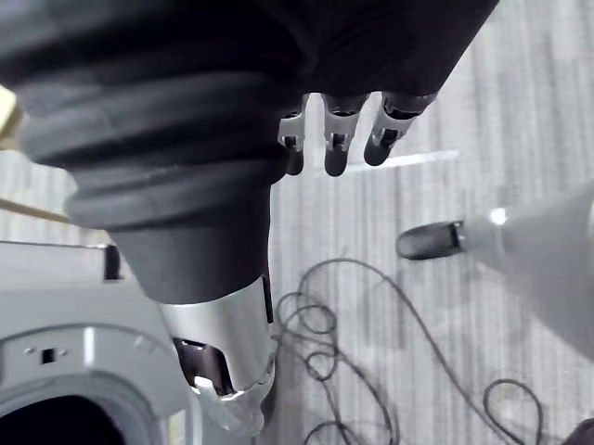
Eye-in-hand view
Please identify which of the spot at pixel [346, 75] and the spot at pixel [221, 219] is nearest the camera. the spot at pixel [221, 219]
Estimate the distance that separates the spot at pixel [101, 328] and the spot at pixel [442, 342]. 23.2 in
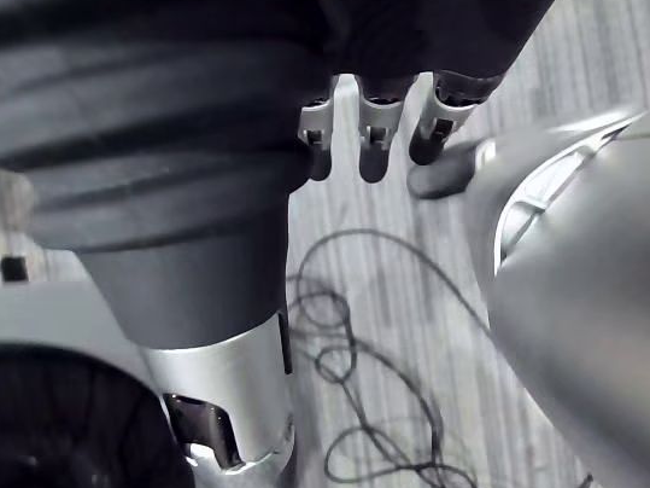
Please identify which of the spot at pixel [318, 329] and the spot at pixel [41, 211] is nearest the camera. the spot at pixel [41, 211]
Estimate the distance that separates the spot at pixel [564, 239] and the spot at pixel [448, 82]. 3.1 in
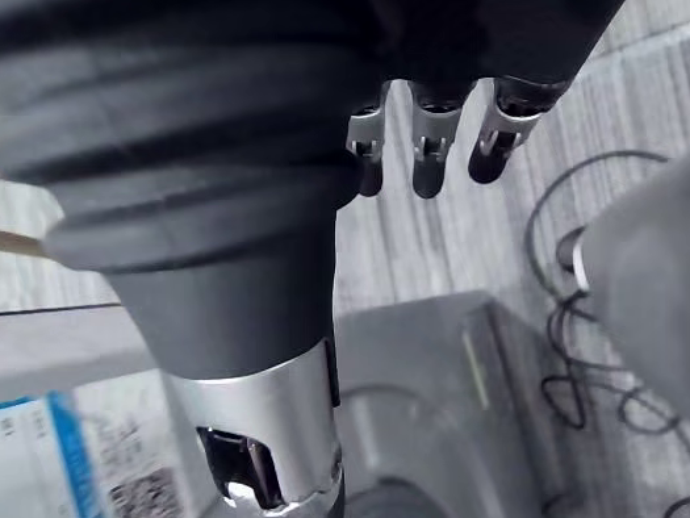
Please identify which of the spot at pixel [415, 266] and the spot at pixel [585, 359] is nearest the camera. the spot at pixel [585, 359]
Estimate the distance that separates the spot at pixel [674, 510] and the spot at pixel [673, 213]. 20.9 in
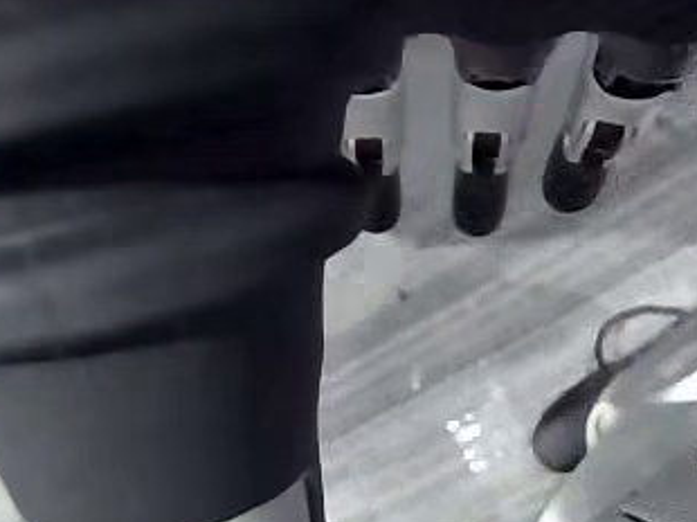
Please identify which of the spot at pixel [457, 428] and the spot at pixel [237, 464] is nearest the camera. the spot at pixel [237, 464]
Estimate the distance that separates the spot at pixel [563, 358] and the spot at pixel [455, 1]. 19.8 in
